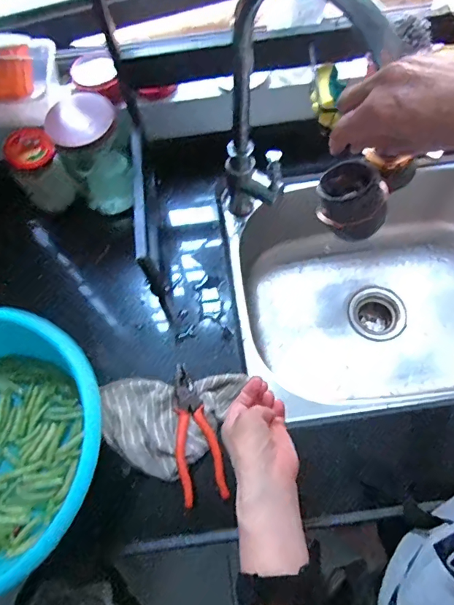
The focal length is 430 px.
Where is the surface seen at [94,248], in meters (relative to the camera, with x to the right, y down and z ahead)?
(-0.227, -0.093, 0.736)

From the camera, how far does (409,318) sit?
840 mm

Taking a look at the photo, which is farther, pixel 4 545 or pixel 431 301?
pixel 431 301

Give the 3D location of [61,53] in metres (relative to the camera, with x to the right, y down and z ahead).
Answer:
(-0.255, -0.385, 0.663)

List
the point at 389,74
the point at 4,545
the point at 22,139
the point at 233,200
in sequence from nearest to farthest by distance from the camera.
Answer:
1. the point at 389,74
2. the point at 4,545
3. the point at 22,139
4. the point at 233,200

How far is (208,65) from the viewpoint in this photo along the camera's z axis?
0.553 m

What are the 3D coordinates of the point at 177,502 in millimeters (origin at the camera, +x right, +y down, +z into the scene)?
(-66, 265, 568)

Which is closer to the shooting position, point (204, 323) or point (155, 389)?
point (155, 389)

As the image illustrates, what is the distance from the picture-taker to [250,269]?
889mm

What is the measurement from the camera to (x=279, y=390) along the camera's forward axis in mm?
617

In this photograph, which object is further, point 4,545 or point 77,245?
point 77,245

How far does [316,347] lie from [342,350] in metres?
0.051

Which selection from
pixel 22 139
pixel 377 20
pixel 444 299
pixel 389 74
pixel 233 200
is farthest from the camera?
pixel 444 299

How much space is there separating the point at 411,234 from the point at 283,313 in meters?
0.311

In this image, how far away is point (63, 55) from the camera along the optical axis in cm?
66.4

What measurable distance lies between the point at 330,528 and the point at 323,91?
1.840ft

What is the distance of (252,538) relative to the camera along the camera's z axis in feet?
1.106

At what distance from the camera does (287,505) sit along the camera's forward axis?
36.7 cm

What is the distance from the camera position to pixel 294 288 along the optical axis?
86.9cm

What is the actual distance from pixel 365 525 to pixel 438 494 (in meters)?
0.101

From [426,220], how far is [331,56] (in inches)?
17.14

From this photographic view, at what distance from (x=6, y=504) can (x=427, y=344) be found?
73.1 centimetres

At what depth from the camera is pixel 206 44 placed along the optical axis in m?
0.526
